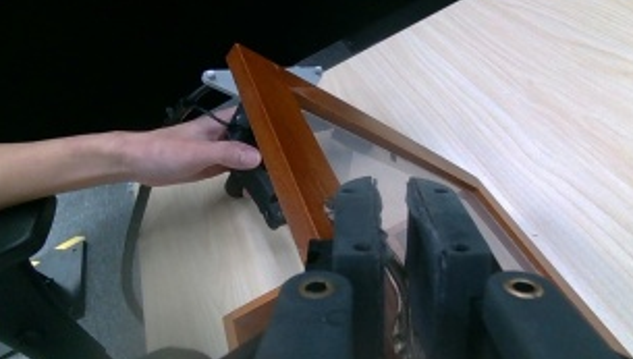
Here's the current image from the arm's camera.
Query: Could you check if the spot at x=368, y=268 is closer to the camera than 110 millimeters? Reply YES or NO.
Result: YES.
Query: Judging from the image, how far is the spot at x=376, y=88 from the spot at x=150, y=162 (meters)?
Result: 0.252
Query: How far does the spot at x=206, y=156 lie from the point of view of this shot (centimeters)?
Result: 36.5
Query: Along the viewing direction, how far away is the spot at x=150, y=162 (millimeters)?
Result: 389
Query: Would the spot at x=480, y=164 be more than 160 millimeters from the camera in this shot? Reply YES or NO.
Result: YES.
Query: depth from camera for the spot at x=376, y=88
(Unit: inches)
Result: 19.9
